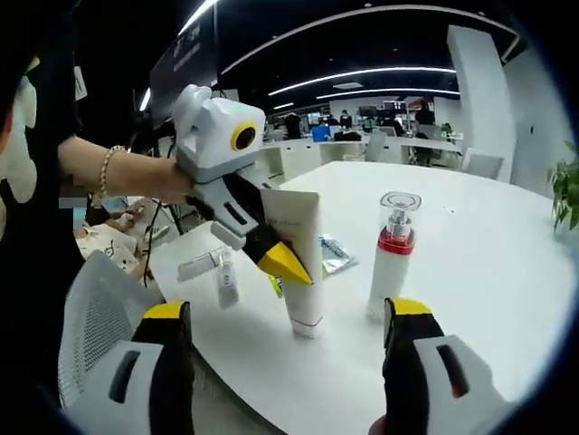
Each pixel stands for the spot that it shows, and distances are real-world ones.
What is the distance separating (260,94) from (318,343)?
6266mm

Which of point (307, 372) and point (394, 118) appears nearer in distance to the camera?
point (307, 372)

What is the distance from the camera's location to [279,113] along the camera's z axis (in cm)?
540.1

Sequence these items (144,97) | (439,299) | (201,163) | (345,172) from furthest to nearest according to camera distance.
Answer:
(144,97) → (345,172) → (439,299) → (201,163)

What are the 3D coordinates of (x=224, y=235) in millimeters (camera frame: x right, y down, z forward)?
(-53, 14, 156)

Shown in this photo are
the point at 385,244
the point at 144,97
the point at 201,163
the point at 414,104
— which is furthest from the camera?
the point at 414,104

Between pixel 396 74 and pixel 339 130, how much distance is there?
11.920 ft

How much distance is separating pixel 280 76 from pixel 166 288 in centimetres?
555.8

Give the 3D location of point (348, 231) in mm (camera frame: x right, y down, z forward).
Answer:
(145, 31, 434)

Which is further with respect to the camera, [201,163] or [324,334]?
[324,334]

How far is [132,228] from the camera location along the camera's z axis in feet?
4.116

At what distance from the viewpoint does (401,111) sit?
12.512 feet

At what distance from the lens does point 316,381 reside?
15.5 centimetres

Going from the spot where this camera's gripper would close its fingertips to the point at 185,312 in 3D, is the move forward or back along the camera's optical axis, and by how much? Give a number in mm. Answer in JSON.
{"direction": "back", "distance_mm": 40}

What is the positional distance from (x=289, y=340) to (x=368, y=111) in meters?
6.271

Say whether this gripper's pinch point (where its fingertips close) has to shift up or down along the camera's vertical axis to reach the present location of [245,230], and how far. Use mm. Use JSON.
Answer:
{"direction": "up", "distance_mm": 45}

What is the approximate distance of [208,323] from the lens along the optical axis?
25.3 cm

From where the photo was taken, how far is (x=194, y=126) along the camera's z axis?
0.439 feet

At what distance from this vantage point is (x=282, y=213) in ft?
0.523

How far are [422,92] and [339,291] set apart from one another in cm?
629.0

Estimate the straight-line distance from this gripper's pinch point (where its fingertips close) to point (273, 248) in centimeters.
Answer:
4.7

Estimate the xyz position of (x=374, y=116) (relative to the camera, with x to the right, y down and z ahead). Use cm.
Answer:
(265.2, -309.6, 479.5)

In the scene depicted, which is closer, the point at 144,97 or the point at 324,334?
the point at 324,334

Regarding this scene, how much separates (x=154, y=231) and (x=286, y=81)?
209.86 inches

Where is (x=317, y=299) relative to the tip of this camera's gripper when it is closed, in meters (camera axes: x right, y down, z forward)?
(0.021, 0.030, 0.059)

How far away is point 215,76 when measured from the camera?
1.368 ft

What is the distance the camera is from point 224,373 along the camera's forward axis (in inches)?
6.83
